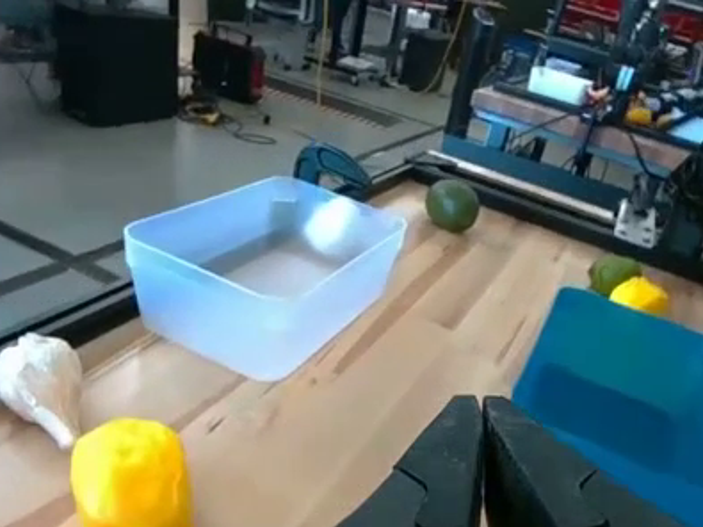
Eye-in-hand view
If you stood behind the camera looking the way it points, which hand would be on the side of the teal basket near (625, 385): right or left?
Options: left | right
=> right
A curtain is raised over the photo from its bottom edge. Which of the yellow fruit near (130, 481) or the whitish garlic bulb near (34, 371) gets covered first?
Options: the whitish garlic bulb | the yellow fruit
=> the yellow fruit
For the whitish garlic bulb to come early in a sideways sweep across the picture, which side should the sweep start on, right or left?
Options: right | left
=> left
